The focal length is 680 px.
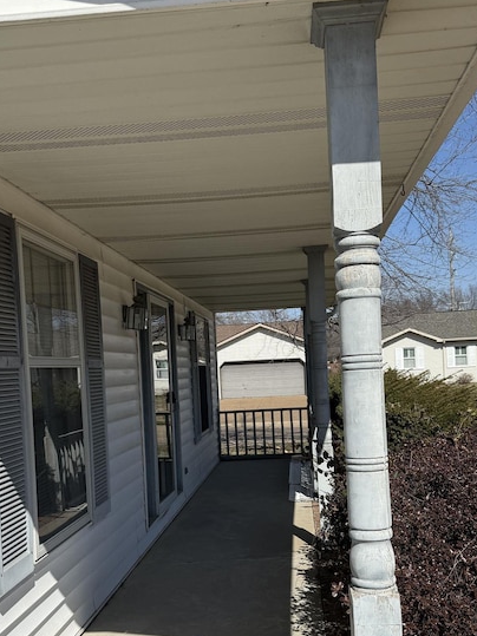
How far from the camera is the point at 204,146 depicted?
323cm

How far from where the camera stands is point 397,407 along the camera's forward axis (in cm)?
588

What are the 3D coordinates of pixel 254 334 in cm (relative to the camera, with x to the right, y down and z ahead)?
(81, 87, 3445)

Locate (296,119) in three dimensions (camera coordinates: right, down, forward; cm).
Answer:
(24, -82, 294)

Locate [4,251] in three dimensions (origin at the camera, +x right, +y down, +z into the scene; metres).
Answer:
(-1.15, -0.32, 3.41)

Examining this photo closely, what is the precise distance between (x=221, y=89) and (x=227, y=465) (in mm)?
9335

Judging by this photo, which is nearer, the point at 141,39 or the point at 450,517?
the point at 141,39

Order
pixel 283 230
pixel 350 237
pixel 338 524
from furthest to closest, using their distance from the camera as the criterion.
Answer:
pixel 283 230 → pixel 338 524 → pixel 350 237

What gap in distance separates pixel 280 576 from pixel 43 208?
3089 millimetres

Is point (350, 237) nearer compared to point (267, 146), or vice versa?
point (350, 237)

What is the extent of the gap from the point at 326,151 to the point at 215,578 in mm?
3223

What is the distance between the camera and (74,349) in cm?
433

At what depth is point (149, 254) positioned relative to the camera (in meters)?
5.82

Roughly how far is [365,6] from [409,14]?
0.15m

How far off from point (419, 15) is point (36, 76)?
1261 mm

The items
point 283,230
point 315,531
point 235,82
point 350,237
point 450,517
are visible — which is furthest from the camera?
point 315,531

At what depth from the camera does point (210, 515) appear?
7.30m

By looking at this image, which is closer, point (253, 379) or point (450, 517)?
point (450, 517)

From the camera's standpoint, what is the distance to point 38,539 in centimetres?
350

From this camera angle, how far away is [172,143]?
317 cm

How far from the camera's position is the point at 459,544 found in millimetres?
2859

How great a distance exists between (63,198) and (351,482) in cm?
260

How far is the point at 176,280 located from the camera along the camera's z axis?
7.58m
